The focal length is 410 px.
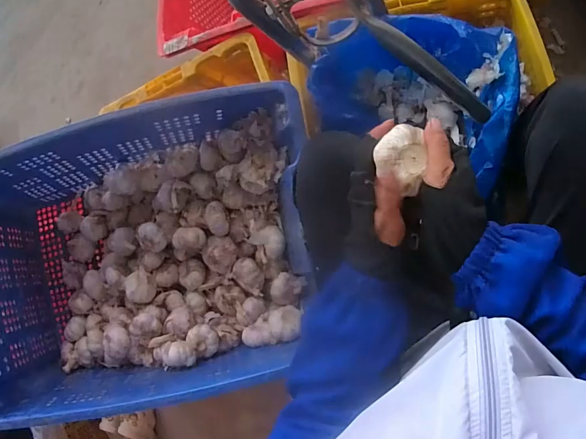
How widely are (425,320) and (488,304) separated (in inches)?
2.76

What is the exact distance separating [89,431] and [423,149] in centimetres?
149.2

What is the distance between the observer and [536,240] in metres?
0.286

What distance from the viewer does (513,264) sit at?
0.280 meters

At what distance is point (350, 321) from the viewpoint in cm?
34.6

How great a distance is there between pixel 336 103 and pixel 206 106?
7.43 inches

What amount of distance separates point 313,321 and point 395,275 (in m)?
0.085

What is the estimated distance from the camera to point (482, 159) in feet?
1.490

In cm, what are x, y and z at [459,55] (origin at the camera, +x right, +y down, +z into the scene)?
(20.1, -21.4, 45.5)

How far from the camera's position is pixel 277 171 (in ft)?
2.002

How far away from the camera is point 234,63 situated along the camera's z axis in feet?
2.283

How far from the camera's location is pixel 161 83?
0.726 m

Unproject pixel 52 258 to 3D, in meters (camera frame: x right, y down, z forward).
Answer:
(-0.510, 0.067, 0.747)

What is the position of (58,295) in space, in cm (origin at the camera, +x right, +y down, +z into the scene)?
(-49.9, 14.2, 74.2)

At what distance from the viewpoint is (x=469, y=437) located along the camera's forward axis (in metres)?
0.195

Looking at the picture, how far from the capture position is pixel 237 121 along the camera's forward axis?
62.0 cm
